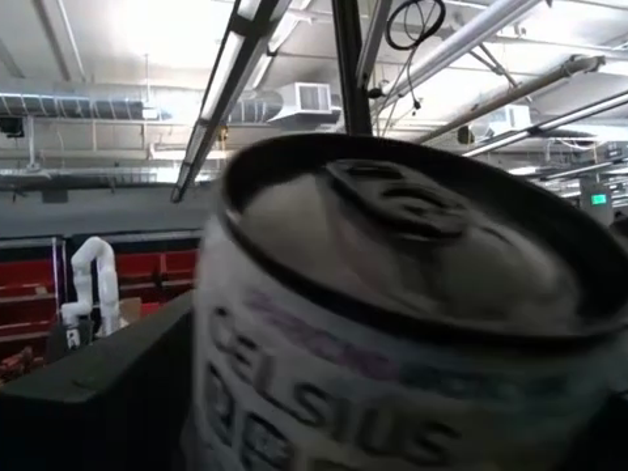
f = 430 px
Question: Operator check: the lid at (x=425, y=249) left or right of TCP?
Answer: right

